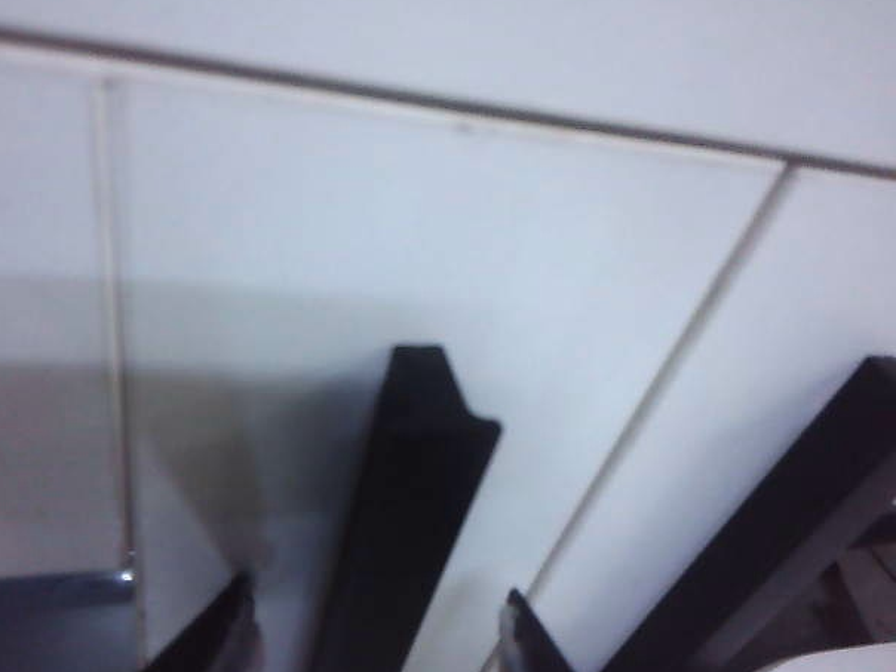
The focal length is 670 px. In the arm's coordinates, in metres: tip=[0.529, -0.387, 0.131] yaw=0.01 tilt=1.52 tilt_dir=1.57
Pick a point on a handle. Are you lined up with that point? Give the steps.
Handle: pixel (407, 512)
Going straight down, the gripper lands at: (367, 605)
Offset right in the picture ≈ 0.003 m
Offset up in the picture ≈ -0.004 m
Picture right, in the arm's axes = (cos(yaw), sin(yaw)) = (cos(0.01), sin(0.01)) = (1.000, 0.010)
Picture up, in the arm's axes = (-sin(yaw), cos(yaw)) = (-0.010, 1.000)
Move = offset right × picture right + offset up × picture up = 0.003 × (1.000, 0.010) + (-0.004) × (-0.010, 1.000) = (0.003, -0.004) m
Goal = tip + move = (0.529, -0.387) + (0.003, -0.004) = (0.532, -0.391) m
Distance to move = √(0.003² + (-0.004)²) = 0.005 m
Lined up (within 0.02 m)? 0.005 < 0.02, so yes
